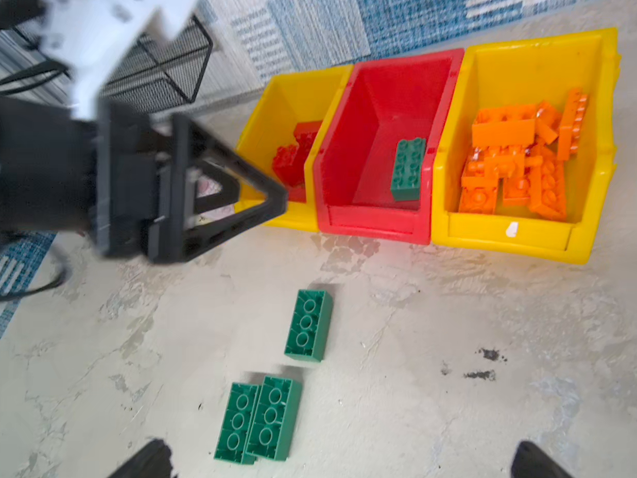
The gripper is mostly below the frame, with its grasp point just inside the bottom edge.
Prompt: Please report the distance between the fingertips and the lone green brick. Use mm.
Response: 244 millimetres.

